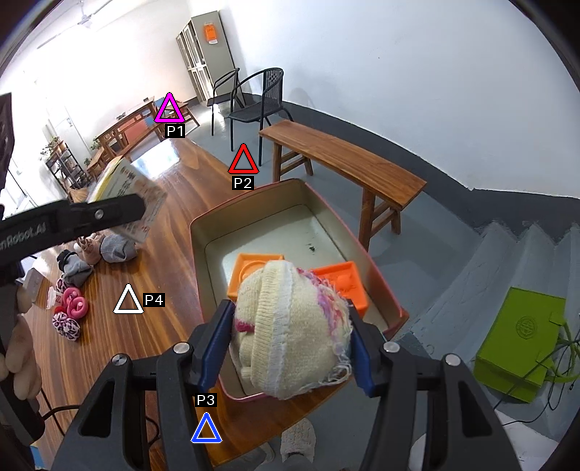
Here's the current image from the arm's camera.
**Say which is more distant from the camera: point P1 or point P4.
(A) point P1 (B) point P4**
(A)

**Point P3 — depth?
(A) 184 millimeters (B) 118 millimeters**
(A)

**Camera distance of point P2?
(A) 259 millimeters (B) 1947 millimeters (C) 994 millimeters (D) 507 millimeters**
(B)

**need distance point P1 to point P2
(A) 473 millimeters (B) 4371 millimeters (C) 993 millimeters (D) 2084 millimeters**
(D)

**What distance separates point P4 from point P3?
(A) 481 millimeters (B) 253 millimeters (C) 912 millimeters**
(B)

